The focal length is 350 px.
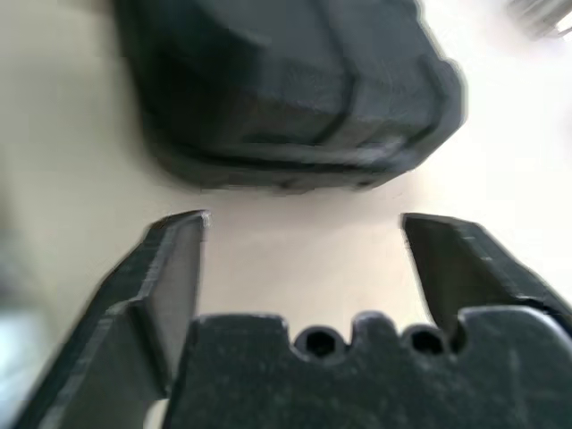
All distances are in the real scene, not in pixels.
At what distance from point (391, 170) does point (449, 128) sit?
3.0 centimetres

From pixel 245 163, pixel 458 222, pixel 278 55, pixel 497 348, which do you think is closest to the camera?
pixel 497 348

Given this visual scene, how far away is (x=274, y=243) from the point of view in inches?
5.71

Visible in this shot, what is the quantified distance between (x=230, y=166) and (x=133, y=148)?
41 mm

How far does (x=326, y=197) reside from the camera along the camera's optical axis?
16.8 centimetres

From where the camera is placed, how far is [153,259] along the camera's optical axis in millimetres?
69

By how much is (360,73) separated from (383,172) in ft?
0.165

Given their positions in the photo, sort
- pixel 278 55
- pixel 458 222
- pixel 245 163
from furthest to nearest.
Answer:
pixel 245 163
pixel 278 55
pixel 458 222

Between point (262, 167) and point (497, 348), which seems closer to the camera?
point (497, 348)

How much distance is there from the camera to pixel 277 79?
0.107 metres

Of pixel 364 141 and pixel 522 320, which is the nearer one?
pixel 522 320

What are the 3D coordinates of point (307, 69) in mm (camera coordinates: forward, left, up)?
(111, -7, 44)

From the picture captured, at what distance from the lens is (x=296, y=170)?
141 mm

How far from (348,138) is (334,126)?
1.1cm

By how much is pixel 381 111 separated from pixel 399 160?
3.6 cm

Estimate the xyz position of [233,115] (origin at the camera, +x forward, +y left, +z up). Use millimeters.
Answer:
(112, 16, 30)

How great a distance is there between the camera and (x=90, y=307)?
0.059 metres

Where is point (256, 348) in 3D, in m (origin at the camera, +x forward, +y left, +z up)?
(0.050, 0.004, -0.019)

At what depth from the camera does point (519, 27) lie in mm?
432

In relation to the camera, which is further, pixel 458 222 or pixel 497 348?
pixel 458 222

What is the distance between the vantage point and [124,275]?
0.065 meters

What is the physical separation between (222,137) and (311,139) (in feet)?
0.103

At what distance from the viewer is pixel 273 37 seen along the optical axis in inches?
4.32
